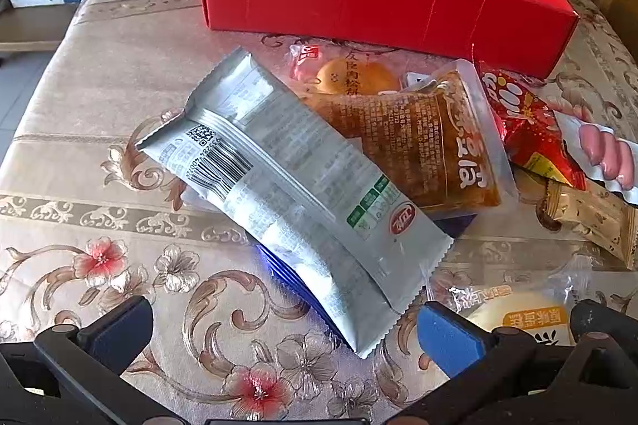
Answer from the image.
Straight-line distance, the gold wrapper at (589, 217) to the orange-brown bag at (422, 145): 126 millimetres.
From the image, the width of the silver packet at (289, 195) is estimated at 61 millimetres.
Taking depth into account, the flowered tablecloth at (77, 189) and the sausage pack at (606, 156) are 351 millimetres apart.
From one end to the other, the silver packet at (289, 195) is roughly 137 millimetres.
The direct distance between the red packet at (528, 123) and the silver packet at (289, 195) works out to 155 millimetres.
